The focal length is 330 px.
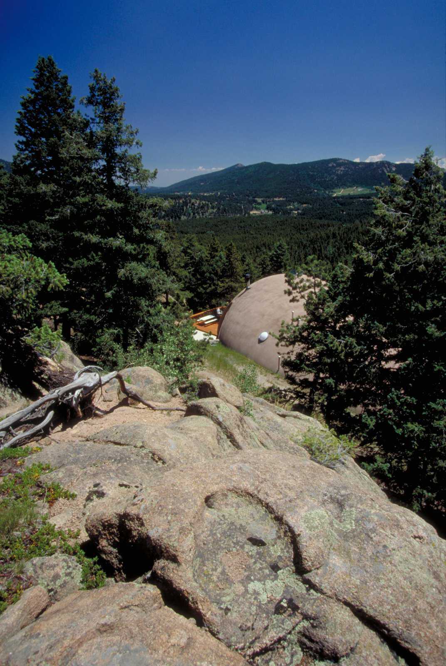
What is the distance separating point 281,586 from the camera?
9.78ft

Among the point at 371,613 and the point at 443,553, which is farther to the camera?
the point at 443,553

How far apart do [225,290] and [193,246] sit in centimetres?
1061

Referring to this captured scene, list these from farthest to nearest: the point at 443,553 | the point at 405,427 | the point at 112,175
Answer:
the point at 112,175 → the point at 405,427 → the point at 443,553

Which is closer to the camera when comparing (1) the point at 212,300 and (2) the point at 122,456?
(2) the point at 122,456

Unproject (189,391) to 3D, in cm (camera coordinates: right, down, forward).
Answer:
(-111, 194, 1089)

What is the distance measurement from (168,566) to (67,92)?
23936mm

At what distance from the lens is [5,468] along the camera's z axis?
16.7 ft

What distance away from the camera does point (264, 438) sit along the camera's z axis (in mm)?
7371

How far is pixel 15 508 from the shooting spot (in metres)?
4.16

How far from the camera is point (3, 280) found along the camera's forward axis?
23.9ft

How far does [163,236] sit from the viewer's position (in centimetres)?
1533

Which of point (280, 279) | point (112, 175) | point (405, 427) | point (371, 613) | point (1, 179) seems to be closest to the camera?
point (371, 613)

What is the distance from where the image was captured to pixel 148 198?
1470 centimetres

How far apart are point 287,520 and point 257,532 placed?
0.34 m

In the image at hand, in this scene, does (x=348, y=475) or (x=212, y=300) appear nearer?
(x=348, y=475)

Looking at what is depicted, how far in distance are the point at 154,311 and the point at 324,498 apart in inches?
505

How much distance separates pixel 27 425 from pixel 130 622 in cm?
543

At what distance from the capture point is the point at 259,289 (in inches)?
1080

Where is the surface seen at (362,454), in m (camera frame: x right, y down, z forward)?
(5.63, 4.92, 13.19)

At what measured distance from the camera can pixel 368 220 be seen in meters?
13.9

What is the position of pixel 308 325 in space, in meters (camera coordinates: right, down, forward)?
(3.88, -0.33, 14.80)

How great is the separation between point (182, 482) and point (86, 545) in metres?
1.47
